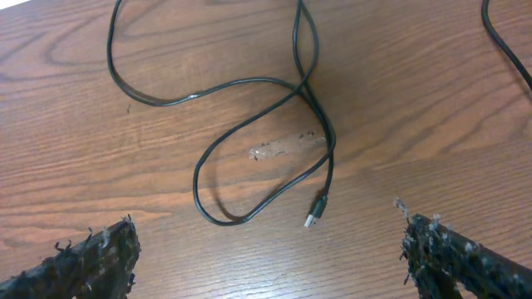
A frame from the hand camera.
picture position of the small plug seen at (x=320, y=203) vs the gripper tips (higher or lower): higher
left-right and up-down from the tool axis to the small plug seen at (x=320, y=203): 0.055m to the right / 0.088m down
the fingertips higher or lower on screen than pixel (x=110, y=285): higher
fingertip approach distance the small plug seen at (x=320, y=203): 0.146m
